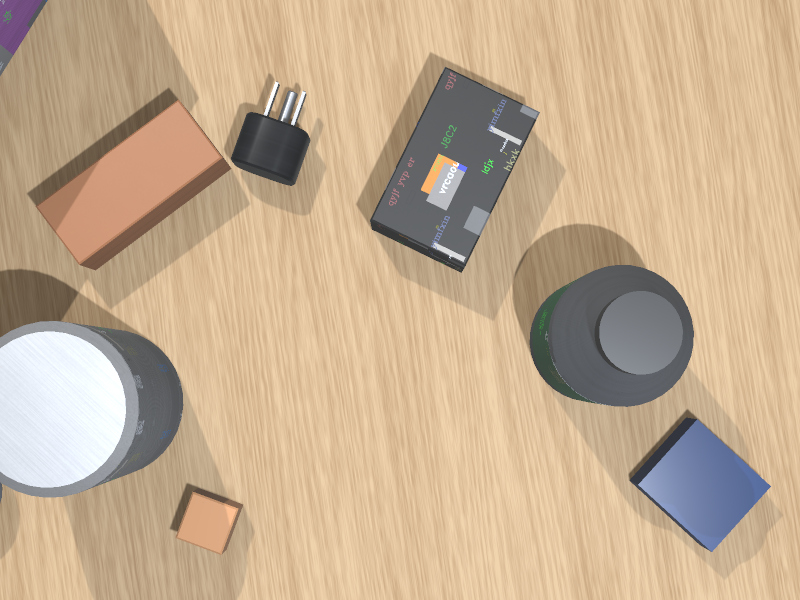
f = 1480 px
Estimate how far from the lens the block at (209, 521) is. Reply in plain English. The camera is separated from the block at (209, 521) by 649 mm.
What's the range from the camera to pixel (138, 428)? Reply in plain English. The camera sees pixel (138, 428) at a depth of 559 mm.
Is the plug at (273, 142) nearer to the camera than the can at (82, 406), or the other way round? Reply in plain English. Of the plug at (273, 142) and the can at (82, 406), the one nearer the lens is the can.
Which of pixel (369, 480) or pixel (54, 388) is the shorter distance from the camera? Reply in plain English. Of pixel (369, 480) and pixel (54, 388), the camera is closer to pixel (54, 388).
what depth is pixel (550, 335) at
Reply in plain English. From the viewpoint of this photo, pixel (550, 335) is 581 mm away.
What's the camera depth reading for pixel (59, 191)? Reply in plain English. The picture puts pixel (59, 191) at a depth of 641 mm.
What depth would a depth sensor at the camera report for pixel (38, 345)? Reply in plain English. Pixel (38, 345) is at a depth of 552 mm.
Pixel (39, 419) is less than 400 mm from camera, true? Nope.
